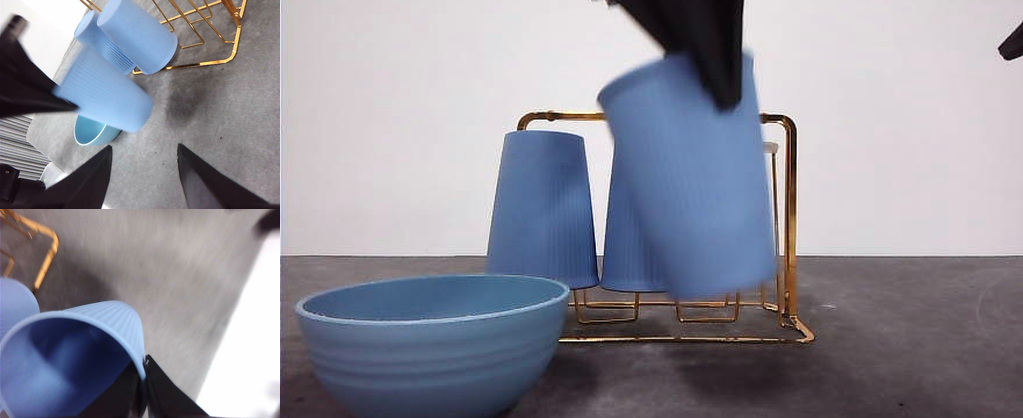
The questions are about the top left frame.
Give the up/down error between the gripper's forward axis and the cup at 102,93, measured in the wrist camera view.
0.009 m up
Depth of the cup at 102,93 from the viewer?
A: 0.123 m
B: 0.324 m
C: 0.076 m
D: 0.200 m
D
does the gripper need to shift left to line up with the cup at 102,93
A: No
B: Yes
B
